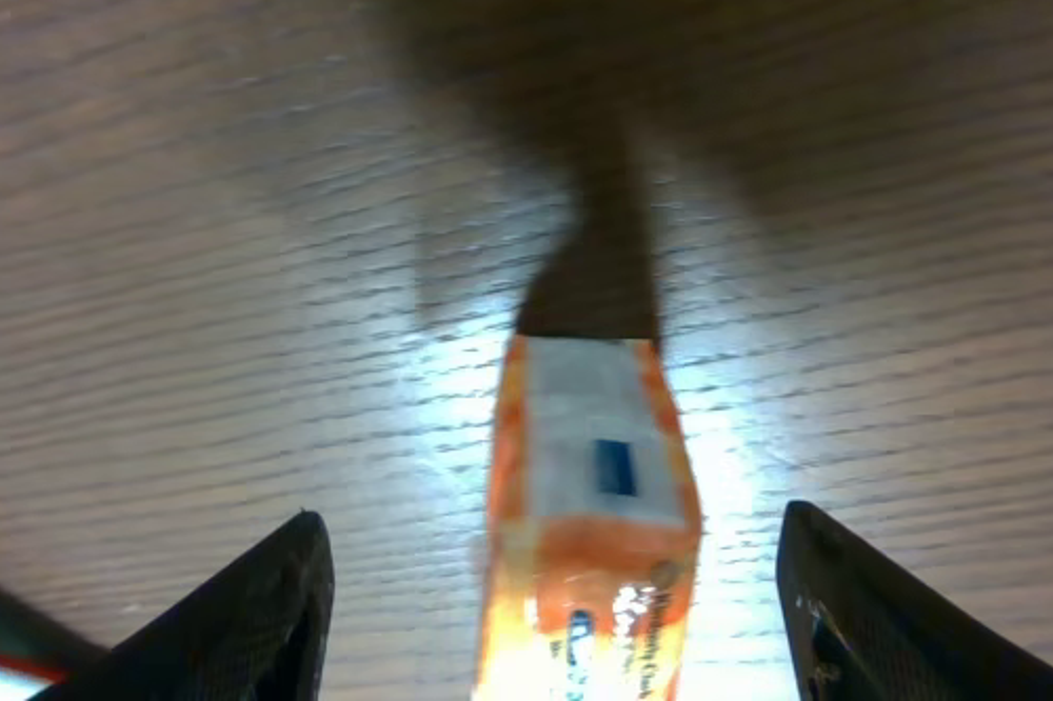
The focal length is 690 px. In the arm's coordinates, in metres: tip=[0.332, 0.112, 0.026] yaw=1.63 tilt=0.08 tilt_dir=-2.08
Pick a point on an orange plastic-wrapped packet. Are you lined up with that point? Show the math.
Orange plastic-wrapped packet: pixel (594, 499)
Going straight down, the gripper lands at: (541, 569)
Gap right in the picture ≈ 0.007 m
Gap up in the picture ≈ 0.021 m
Picture right, in the arm's axes = (cos(yaw), sin(yaw)) = (cos(1.63), sin(1.63)) = (-0.059, 0.998)
Picture up, in the arm's axes = (-sin(yaw), cos(yaw)) = (-0.998, -0.059)
Move = gap right × picture right + gap up × picture up = 0.007 × (-0.059, 0.998) + 0.021 × (-0.998, -0.059) = (-0.021, 0.006) m
Target = tip + move = (0.332, 0.112) + (-0.021, 0.006) = (0.311, 0.118) m
Length of the move = √((-0.021)² + 0.006²) = 0.022 m
Lined up (within 0.02 m)? 0.022 ≥ 0.02, so no
